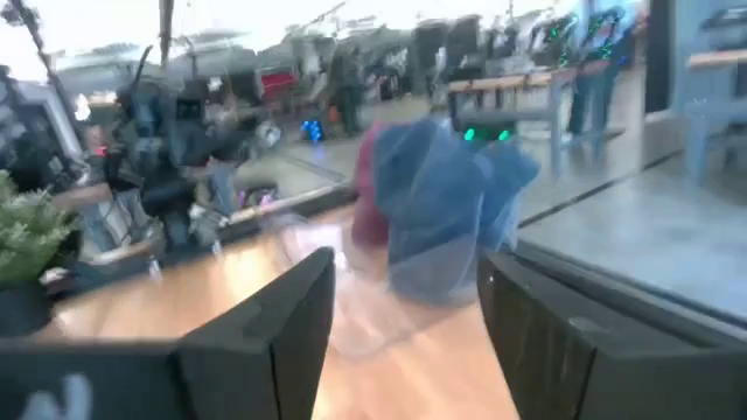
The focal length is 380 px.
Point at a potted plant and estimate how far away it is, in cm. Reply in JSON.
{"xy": [37, 226], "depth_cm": 49.7}
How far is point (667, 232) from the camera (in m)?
2.067
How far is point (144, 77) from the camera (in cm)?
56.4
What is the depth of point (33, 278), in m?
0.509
